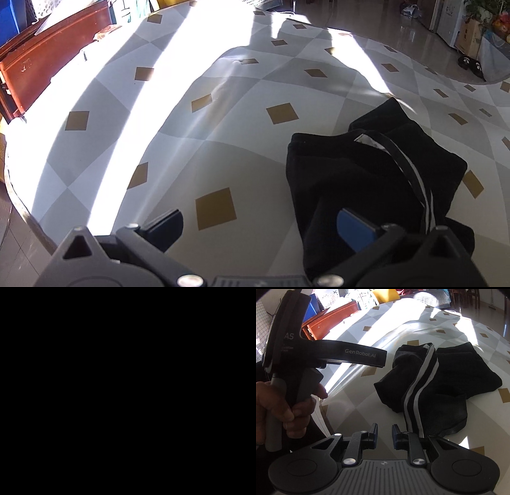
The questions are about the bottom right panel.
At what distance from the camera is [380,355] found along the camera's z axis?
11.9 centimetres

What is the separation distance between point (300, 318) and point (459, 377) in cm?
27.6

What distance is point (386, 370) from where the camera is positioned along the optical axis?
31.6 centimetres

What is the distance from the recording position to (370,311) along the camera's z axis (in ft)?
2.00

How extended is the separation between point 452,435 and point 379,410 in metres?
0.15

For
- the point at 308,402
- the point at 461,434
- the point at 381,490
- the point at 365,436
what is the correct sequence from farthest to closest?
the point at 461,434 > the point at 308,402 > the point at 365,436 > the point at 381,490

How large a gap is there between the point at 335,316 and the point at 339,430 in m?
0.81

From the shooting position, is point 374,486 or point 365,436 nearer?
point 374,486

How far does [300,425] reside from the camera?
11.7 centimetres

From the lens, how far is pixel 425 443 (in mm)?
83

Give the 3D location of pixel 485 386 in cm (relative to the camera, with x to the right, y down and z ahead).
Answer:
(22.4, -2.8, 18.8)

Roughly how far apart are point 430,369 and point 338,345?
0.13 metres

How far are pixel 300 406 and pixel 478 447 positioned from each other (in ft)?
0.91

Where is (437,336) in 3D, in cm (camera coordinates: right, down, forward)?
(20.9, -24.4, 37.6)

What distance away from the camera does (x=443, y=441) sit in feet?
0.25

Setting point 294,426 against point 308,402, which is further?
point 308,402

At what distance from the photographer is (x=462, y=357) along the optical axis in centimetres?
23.8

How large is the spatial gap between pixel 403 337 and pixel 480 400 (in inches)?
14.30

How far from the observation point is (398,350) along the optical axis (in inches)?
10.74

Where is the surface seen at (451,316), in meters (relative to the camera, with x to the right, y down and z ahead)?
(0.451, -0.552, 0.552)

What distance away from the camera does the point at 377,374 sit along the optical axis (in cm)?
31.5

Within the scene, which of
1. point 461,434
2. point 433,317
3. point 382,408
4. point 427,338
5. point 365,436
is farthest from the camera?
point 433,317

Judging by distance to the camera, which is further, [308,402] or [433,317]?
[433,317]
